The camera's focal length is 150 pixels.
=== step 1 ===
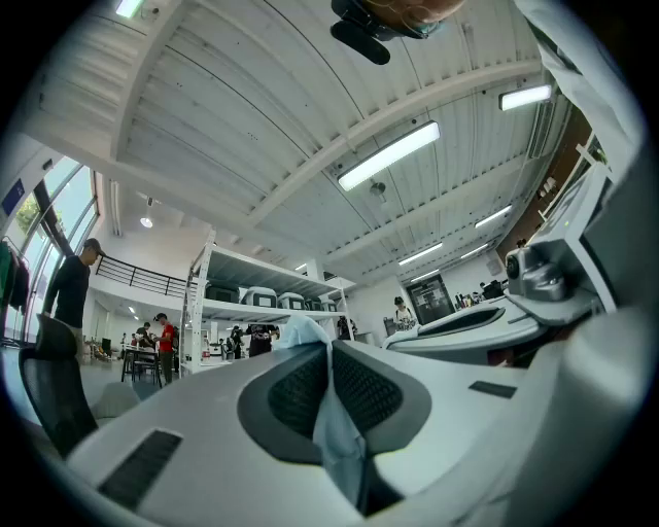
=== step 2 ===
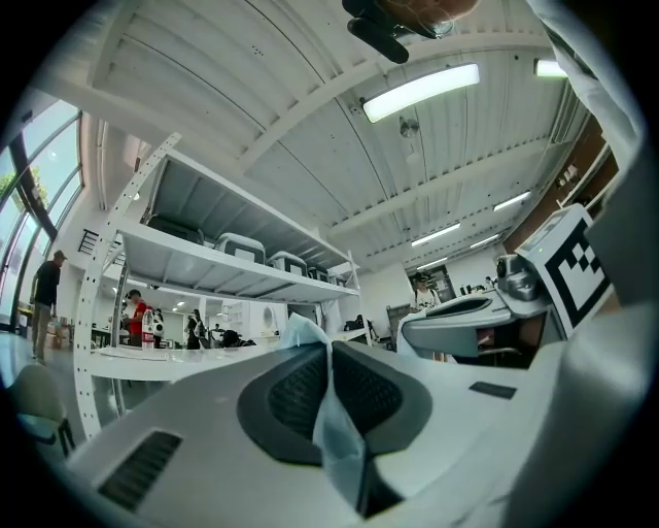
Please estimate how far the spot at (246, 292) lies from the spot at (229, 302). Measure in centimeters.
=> about 483 cm
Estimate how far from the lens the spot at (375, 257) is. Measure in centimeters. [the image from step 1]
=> about 416 cm
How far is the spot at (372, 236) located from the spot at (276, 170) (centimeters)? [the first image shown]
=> about 215 cm
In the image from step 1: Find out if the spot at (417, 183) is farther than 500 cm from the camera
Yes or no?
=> no
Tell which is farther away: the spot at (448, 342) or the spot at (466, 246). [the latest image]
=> the spot at (466, 246)
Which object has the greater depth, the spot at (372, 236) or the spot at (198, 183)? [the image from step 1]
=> the spot at (372, 236)
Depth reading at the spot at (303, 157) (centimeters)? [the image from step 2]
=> about 160 cm
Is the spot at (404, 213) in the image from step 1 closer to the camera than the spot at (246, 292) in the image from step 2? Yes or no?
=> no
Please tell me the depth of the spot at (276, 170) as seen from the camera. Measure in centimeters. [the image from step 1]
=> about 160 cm
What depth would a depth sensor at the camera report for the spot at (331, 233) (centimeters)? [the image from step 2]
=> about 291 cm
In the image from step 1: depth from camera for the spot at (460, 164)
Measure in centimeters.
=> about 181 cm
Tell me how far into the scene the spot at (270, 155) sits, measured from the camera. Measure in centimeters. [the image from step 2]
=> about 149 cm
